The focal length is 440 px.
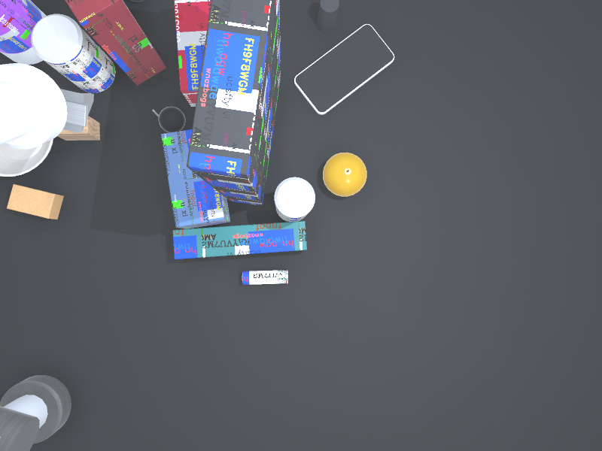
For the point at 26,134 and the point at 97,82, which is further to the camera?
the point at 97,82

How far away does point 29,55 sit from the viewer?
2.187 ft

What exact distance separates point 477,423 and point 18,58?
90.5cm

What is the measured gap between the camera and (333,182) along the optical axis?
65.1 cm

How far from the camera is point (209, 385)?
2.246ft

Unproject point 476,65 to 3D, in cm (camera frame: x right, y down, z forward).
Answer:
(28.7, -26.2, 72.2)

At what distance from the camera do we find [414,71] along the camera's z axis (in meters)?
0.72

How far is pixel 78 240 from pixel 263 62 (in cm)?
46.0

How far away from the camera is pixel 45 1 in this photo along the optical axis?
0.69 metres

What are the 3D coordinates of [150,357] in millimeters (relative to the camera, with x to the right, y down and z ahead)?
(-232, 204, 682)

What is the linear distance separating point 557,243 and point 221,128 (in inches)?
23.73

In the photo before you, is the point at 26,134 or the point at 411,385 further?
the point at 411,385

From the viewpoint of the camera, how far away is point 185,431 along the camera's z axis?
2.232ft

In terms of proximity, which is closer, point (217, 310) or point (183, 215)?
point (183, 215)

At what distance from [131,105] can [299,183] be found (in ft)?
1.06

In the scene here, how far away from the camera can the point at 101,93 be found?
694 millimetres

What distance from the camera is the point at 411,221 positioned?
2.323 ft
